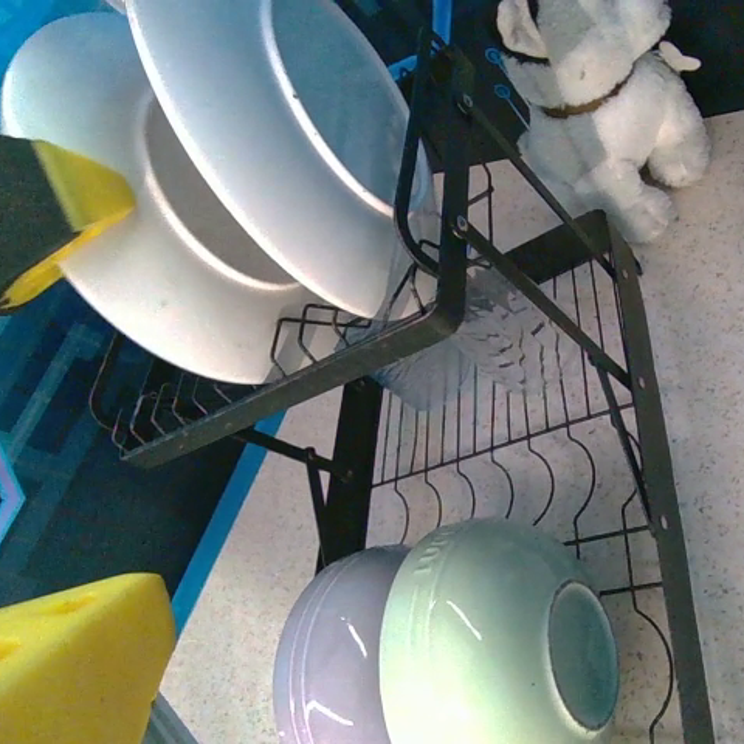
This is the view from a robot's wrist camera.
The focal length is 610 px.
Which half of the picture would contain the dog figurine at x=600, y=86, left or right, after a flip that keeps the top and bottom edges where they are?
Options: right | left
left
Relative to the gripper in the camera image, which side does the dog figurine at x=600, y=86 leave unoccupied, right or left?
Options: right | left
left
